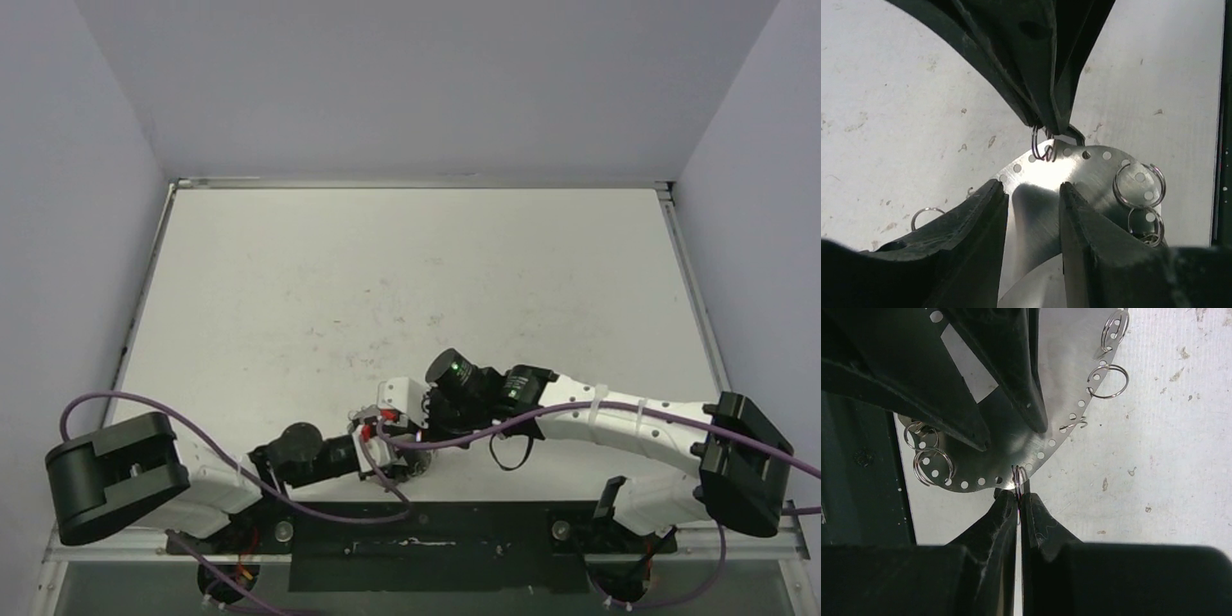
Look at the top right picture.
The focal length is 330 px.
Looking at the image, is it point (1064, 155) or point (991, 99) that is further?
point (991, 99)

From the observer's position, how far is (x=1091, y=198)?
14.7cm

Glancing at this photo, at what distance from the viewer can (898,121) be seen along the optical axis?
29.6 centimetres

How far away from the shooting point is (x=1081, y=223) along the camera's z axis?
9.1 centimetres

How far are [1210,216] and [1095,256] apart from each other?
5.93 inches

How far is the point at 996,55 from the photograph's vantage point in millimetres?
100

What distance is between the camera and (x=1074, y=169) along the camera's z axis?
0.153 meters

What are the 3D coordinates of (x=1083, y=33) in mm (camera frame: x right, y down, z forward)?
(23, -47, 126)

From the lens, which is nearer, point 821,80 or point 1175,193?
point 1175,193

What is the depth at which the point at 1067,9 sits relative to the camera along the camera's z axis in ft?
0.333

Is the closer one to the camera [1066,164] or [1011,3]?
[1011,3]

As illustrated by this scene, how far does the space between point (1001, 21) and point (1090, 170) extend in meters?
0.089

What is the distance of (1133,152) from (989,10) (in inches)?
6.42

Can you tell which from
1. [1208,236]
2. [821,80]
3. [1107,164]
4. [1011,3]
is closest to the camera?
[1011,3]

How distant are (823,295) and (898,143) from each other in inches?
10.36

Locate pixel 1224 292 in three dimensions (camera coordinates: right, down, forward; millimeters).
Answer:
(18, 13, 29)

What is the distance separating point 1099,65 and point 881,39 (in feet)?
0.837

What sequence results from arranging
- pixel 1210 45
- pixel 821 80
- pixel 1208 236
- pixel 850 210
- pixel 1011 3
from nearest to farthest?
pixel 1011 3, pixel 1208 236, pixel 1210 45, pixel 850 210, pixel 821 80

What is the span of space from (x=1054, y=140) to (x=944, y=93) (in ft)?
0.561

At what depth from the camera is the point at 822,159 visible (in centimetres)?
30.1

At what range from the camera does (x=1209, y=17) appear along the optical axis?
0.251 metres

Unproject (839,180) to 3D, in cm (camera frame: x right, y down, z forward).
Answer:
(-15.8, 2.3, 28.1)

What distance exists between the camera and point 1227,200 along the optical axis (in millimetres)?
182
